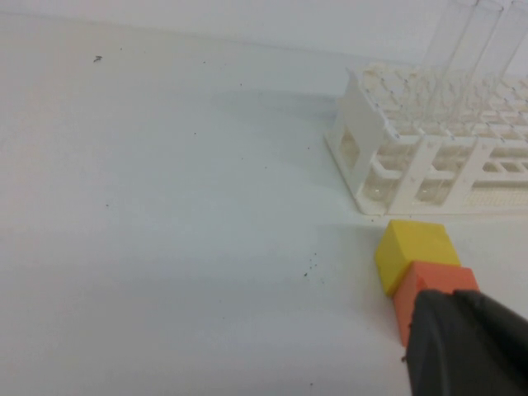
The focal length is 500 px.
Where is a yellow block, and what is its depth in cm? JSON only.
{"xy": [407, 242], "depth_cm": 29.0}
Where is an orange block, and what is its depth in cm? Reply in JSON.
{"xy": [424, 275], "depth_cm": 26.7}
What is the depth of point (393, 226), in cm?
29.9
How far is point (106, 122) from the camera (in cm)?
40.3
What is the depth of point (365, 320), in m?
0.277
